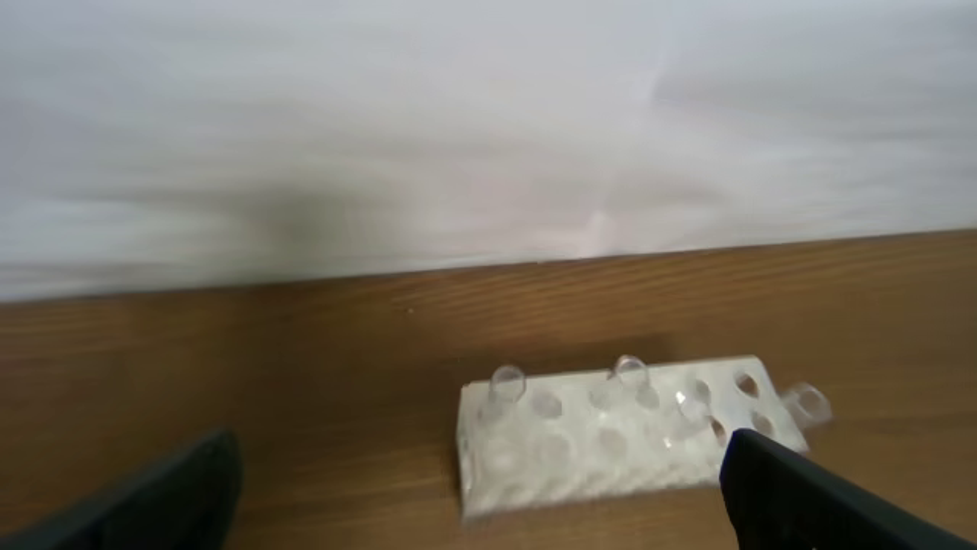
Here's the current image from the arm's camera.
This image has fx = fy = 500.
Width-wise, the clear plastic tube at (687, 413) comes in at 0.8 inches.
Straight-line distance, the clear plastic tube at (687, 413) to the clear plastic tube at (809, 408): 6.8 inches.
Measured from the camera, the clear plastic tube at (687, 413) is 10.5 inches away.
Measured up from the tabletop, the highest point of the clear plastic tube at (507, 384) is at 3.5 inches.
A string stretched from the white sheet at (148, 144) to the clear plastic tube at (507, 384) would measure 9.4 inches.
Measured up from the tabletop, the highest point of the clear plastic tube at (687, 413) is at 3.5 inches.
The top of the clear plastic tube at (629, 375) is 3.5 inches above the tabletop.
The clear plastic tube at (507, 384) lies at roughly 10.5 inches from the camera.
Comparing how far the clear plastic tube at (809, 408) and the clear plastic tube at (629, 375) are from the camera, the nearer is the clear plastic tube at (629, 375).
